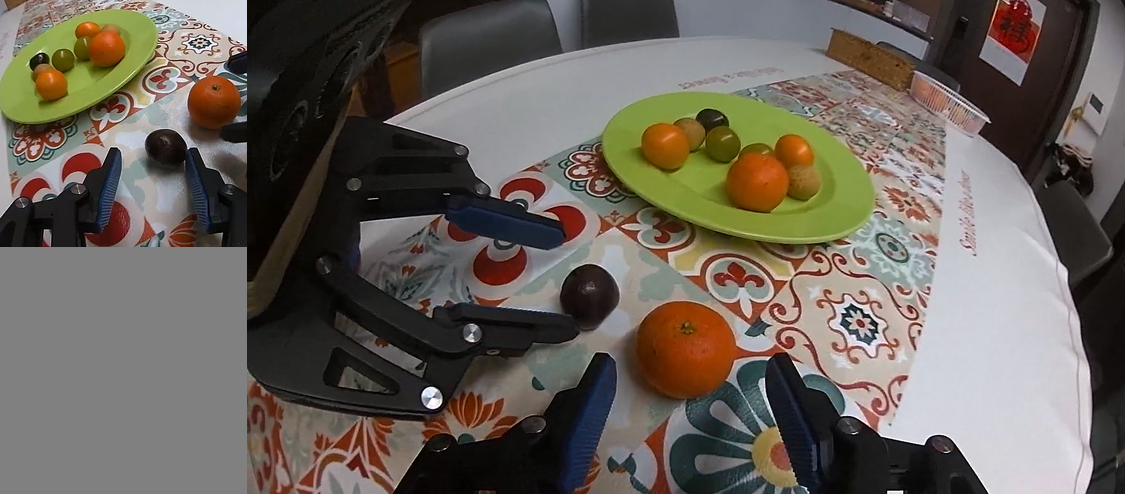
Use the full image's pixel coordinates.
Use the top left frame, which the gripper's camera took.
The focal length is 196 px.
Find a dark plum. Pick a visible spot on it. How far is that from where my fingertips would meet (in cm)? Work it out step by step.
Where the fingertips would meet: at (152, 153), depth: about 13.1 cm
Dark plum: at (165, 146), depth: about 11.9 cm
Forward = object depth - fingertip depth = 11.9 - 13.1 = -1.2 cm
Right of the fingertips: about 0.8 cm
Down from the fingertips: about -0.8 cm
Total distance = sqrt(forward^2 + right^2 + down^2) = sqrt((-1.2)^2 + 0.8^2 + (-0.8)^2) = 1.6 cm
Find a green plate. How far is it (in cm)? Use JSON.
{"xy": [123, 75], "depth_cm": 17.3}
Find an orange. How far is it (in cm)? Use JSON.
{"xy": [214, 101], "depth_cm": 12.5}
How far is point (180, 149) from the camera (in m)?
0.120
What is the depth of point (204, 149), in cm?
13.5
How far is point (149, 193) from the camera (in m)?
0.120
